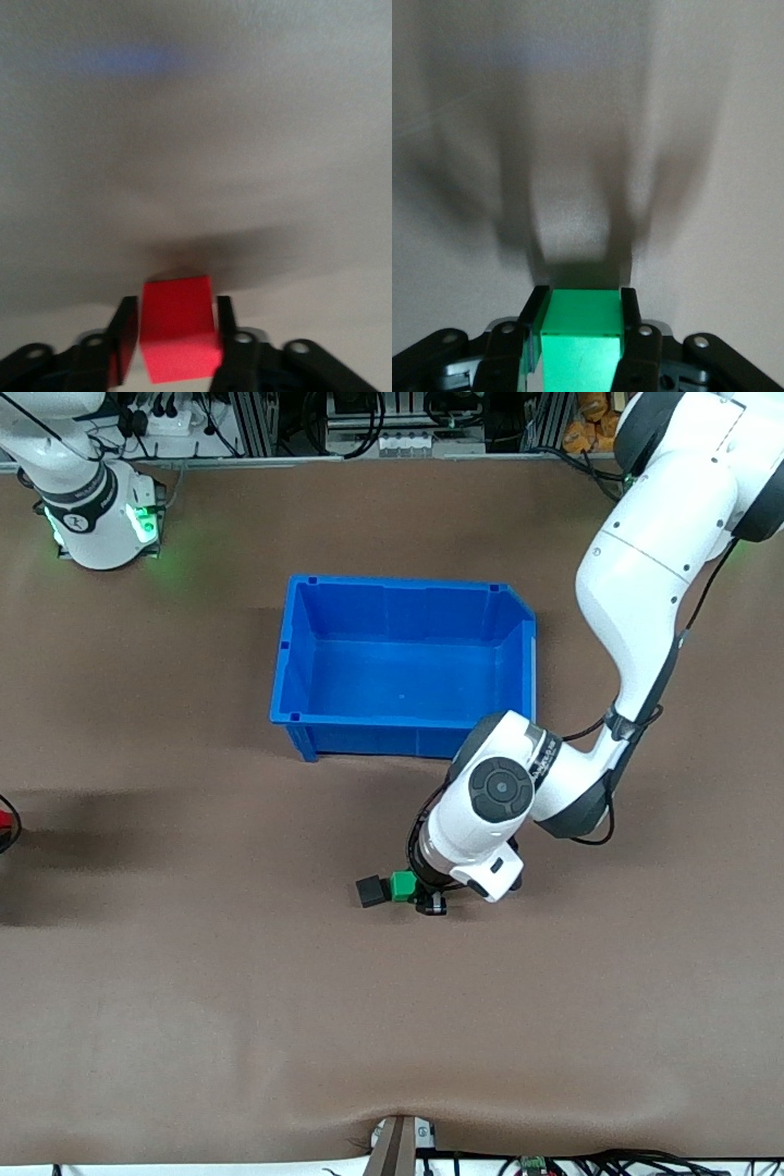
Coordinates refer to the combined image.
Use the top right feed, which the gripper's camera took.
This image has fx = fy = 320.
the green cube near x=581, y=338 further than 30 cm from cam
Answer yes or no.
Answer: No.
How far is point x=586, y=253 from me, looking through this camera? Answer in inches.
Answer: 6.4
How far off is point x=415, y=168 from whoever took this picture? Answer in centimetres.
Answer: 14.5
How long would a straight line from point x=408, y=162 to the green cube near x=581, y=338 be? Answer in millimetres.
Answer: 107
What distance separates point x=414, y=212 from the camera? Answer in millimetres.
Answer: 153
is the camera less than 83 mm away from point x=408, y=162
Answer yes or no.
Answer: No.
